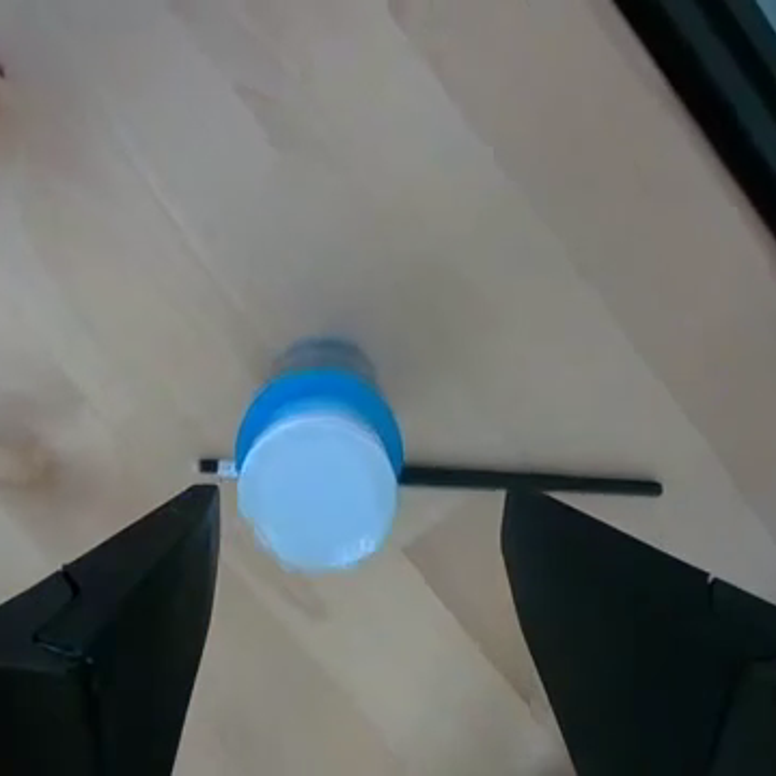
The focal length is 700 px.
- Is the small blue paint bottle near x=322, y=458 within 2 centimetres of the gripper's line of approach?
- yes
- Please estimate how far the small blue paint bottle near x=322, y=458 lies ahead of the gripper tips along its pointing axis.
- 9 millimetres
